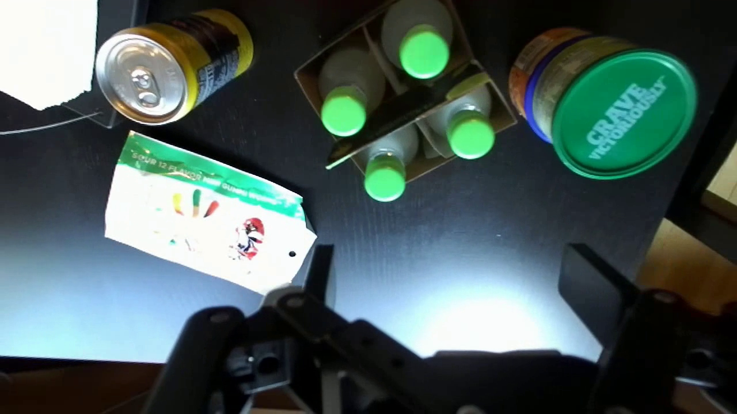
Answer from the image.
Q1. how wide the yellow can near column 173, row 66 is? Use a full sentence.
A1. The width of the yellow can near column 173, row 66 is 5.9 cm.

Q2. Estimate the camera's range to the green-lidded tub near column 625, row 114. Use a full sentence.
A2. Relative to the camera, the green-lidded tub near column 625, row 114 sits at a depth of 27.8 cm.

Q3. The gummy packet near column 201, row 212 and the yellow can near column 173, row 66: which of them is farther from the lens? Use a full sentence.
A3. In terms of distance to the camera, between the gummy packet near column 201, row 212 and the yellow can near column 173, row 66 the larger belongs to the gummy packet.

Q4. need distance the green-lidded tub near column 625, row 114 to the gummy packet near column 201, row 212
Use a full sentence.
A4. As the crow flies, the green-lidded tub near column 625, row 114 to the gummy packet near column 201, row 212 is 39.2 cm.

